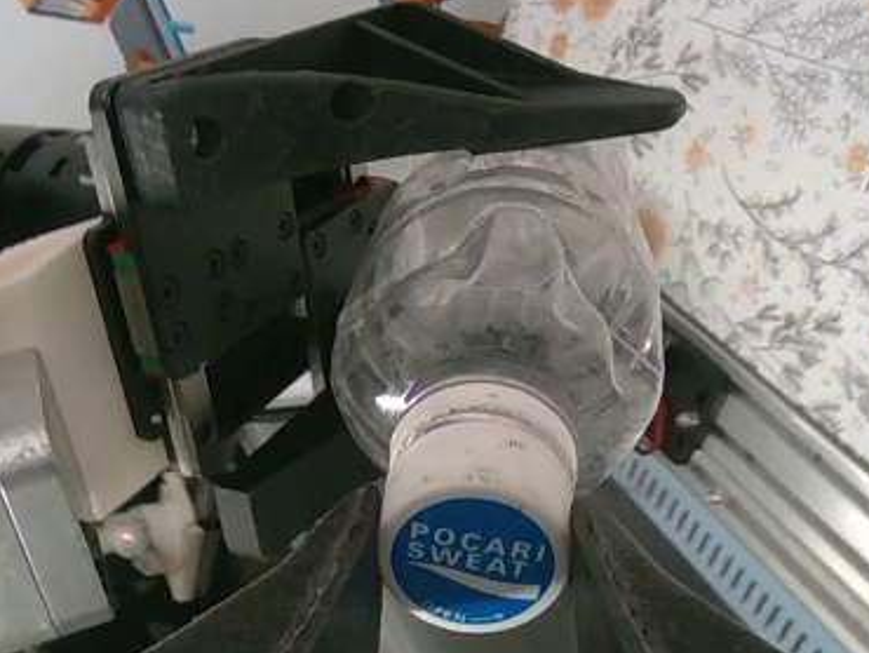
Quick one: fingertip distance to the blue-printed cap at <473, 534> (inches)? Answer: approx 0.7 inches
